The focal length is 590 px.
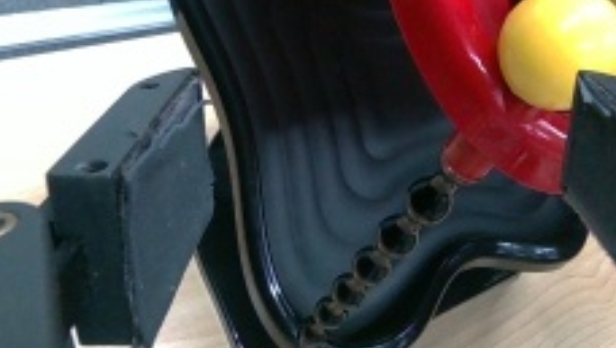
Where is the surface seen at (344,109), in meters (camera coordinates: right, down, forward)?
(0.024, -0.042, 0.373)

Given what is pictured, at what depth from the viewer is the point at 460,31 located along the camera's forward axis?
0.152 meters

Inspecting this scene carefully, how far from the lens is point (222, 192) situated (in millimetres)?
470

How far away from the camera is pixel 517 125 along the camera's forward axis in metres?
0.157

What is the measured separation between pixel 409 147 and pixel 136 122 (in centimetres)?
32.6

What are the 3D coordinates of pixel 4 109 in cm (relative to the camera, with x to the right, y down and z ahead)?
(-23.2, -5.1, 46.3)

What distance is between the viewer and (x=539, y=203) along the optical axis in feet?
1.405

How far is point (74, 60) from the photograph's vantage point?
505 mm

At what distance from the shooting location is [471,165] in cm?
17.4

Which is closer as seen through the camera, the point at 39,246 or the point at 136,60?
the point at 39,246

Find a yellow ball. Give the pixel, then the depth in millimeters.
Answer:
(563, 44), 132 millimeters

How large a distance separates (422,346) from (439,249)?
0.367ft

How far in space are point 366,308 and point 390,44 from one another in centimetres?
17.6

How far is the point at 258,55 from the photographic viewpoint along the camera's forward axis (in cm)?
34.2

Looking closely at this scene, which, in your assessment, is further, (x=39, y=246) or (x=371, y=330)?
(x=371, y=330)

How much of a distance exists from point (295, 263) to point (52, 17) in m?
1.178

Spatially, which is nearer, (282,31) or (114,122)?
(114,122)

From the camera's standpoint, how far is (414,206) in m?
0.208
